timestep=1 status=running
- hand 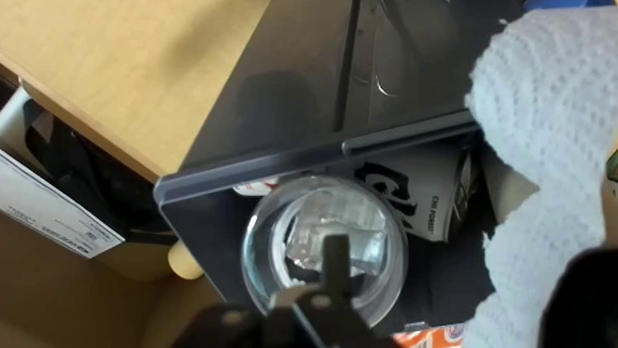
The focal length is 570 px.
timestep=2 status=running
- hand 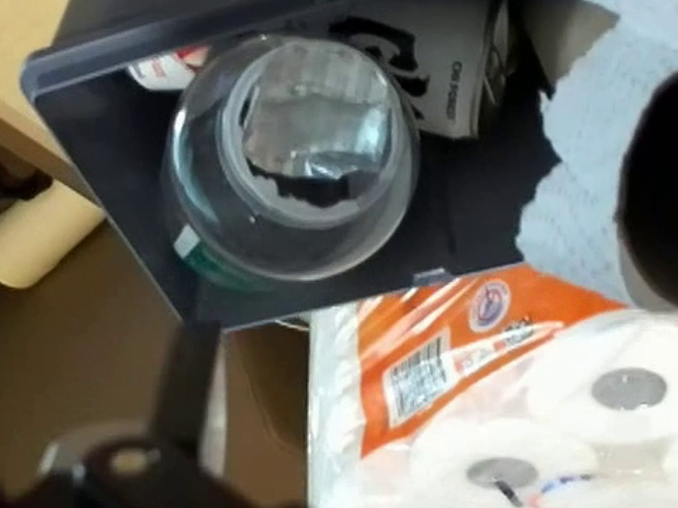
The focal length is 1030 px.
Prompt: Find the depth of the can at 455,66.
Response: 37.0 cm

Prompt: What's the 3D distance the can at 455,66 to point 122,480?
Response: 28.3 cm

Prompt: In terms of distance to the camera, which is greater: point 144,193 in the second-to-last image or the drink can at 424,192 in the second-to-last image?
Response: point 144,193 in the second-to-last image

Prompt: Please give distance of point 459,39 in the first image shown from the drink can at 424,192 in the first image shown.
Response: 9.6 cm

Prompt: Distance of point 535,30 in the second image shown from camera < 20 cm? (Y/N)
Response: N

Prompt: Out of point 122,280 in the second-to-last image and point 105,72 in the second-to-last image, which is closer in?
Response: point 105,72 in the second-to-last image

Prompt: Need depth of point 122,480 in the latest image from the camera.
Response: 11.1 cm

